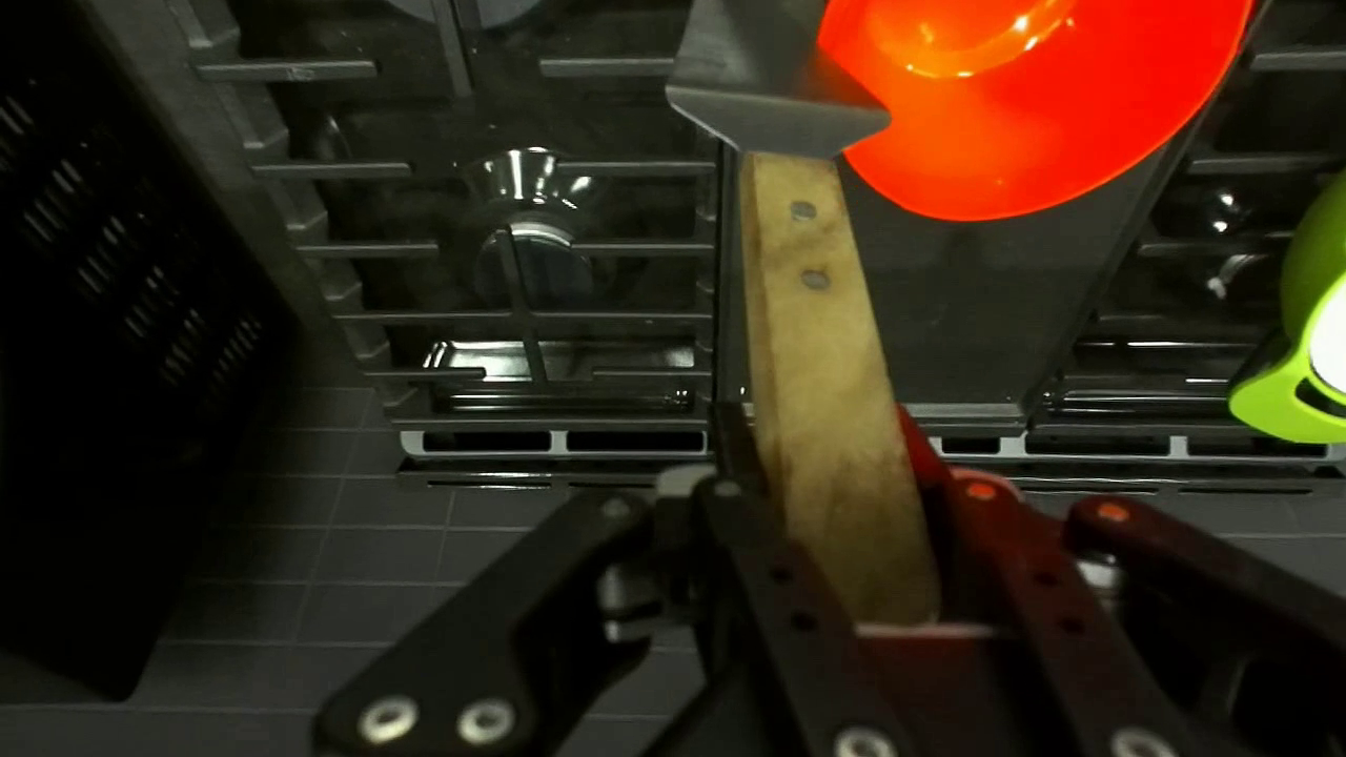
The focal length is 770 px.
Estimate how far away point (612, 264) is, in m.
0.472
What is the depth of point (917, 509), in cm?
13.7
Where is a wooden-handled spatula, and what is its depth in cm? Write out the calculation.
Location: (820, 326)
Endpoints: (752, 408), (887, 375)
Size in pixels = sqrt((887 - 752)**2 + (408 - 375)**2) = 139 px
Actual size ~ 2.9 cm
Depth = focal length * actual size / size in pixels = 770 * 2.9 / 139 = 16.1 cm
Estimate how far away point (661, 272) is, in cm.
47.5
